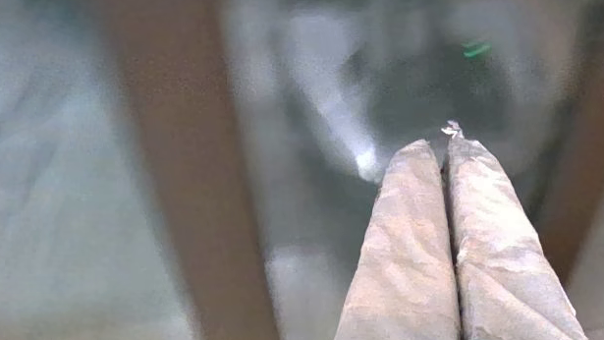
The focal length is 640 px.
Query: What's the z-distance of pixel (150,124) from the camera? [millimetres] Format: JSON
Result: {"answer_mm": 512}
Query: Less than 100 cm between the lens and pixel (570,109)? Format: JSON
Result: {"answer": true}
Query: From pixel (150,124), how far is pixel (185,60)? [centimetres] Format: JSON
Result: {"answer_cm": 7.0}
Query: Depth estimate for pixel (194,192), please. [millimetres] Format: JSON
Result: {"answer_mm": 572}
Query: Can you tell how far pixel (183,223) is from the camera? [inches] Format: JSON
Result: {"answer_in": 23.6}
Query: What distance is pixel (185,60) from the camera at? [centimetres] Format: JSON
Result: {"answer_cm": 46.8}
